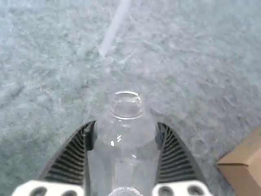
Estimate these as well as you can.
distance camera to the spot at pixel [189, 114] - 9.9 in.
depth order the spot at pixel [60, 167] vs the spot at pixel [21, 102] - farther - The spot at pixel [21, 102].
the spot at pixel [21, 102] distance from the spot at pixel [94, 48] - 4.4 in.
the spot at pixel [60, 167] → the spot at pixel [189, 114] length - 7.8 in.
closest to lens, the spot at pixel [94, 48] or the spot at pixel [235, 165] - The spot at pixel [235, 165].
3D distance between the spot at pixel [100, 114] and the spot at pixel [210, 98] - 6.4 in.
